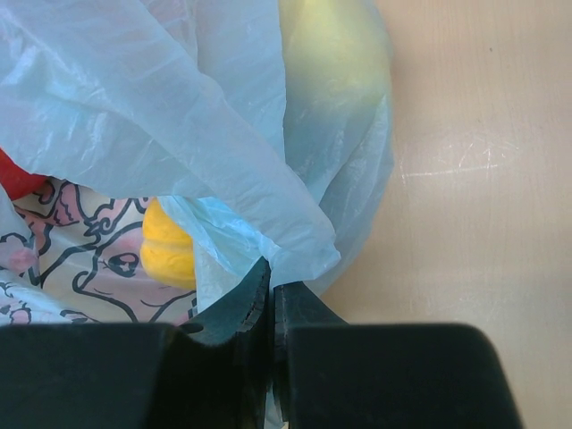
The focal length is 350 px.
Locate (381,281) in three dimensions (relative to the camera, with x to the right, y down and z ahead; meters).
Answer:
(0.057, 0.039, 0.217)

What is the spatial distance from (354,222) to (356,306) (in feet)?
0.221

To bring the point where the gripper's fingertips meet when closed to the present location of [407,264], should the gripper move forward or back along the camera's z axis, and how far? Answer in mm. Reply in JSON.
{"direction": "forward", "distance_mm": 64}

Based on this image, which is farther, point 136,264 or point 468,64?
point 136,264

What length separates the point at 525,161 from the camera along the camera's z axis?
197mm

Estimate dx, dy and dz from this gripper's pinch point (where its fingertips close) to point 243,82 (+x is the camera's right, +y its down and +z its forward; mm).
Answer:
(-14, -77, 3)

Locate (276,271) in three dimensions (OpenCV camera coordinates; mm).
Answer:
(-4, 18, 117)

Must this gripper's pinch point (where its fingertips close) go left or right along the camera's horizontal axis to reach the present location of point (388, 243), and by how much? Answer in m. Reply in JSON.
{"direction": "right", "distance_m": 0.067}

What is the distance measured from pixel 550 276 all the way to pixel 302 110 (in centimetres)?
16.3

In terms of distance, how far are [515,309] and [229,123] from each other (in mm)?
188

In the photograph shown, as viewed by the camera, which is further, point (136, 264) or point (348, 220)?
point (136, 264)

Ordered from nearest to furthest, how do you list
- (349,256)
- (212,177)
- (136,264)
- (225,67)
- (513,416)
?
(513,416) → (212,177) → (225,67) → (349,256) → (136,264)

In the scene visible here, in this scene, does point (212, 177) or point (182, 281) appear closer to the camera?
point (212, 177)

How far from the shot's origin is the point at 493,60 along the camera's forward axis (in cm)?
20.2

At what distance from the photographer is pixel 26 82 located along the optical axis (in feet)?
0.334

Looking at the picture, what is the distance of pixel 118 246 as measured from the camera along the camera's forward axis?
0.885 ft

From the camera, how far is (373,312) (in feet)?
0.715

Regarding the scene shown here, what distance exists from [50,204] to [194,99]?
9.88 inches

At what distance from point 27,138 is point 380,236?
0.587 feet

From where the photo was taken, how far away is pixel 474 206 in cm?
20.3

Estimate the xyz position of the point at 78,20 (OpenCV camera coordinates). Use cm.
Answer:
(-6.0, -5.6, 9.9)

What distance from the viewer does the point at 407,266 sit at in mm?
213

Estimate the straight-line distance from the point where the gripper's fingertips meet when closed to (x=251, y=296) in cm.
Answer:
5.2

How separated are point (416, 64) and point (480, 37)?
3.7cm

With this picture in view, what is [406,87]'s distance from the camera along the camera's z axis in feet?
0.704

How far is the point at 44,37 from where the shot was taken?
0.316 feet

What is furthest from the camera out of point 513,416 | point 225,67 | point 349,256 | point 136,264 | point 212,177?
point 136,264
